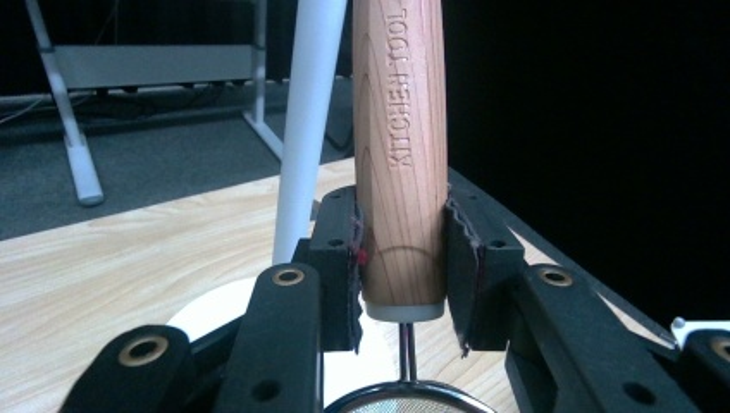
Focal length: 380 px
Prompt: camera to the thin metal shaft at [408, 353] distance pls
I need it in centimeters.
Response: 9.6cm

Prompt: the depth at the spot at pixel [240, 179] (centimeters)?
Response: 149.2cm

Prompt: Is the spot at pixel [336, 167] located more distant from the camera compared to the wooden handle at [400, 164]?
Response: yes

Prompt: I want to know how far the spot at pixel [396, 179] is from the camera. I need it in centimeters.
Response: 9.4cm

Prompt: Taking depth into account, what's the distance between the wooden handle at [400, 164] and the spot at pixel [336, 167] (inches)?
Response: 19.7in

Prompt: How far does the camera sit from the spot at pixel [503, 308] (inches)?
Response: 3.1in

